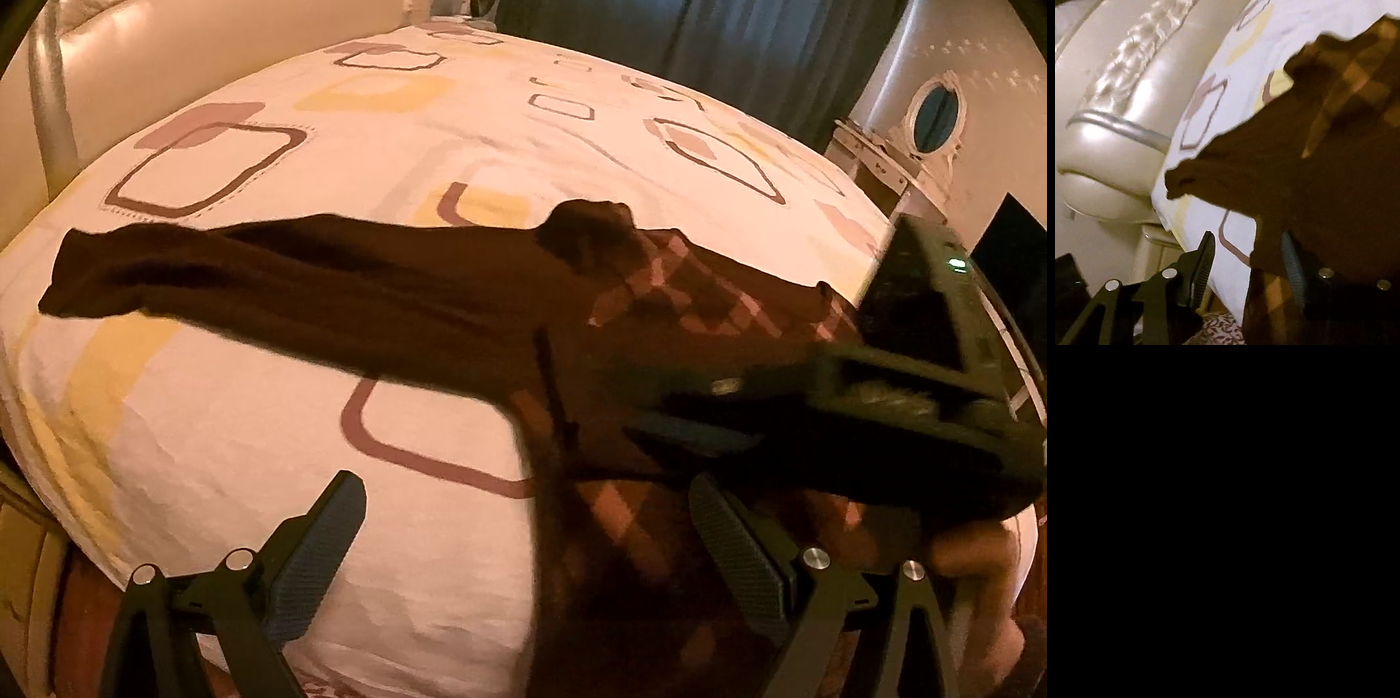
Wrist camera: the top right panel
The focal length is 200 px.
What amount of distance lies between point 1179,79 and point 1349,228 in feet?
2.941

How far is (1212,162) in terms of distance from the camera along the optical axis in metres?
0.277

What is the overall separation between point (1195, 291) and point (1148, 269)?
0.996 m

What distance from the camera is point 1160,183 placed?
27.12 inches

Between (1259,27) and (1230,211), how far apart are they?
1.664 ft

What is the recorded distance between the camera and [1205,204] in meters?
0.283

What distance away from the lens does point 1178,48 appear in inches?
31.96

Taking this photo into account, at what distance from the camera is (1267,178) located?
17.1 cm

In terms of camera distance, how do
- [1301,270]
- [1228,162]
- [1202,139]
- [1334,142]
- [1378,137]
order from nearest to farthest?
[1301,270]
[1378,137]
[1334,142]
[1228,162]
[1202,139]

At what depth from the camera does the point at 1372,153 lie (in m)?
0.092

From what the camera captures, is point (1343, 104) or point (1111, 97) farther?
point (1111, 97)

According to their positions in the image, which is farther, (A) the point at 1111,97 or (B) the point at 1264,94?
(A) the point at 1111,97

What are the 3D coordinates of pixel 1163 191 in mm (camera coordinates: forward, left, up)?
(617, 210, -58)

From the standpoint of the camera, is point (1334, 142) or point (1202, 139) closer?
point (1334, 142)

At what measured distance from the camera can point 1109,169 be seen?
727mm

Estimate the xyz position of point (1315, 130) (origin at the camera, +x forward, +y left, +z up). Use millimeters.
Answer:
(140, -67, 33)

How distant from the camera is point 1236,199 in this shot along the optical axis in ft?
0.671

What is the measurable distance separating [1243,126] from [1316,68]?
4.74 inches

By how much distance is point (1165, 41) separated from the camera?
2.646 ft

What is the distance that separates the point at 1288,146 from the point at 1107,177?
80.8cm

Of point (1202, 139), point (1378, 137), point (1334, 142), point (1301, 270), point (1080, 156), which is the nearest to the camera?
point (1301, 270)

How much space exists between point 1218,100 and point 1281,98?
0.279m

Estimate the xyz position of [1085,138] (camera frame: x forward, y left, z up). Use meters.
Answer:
(0.701, 0.634, 0.162)
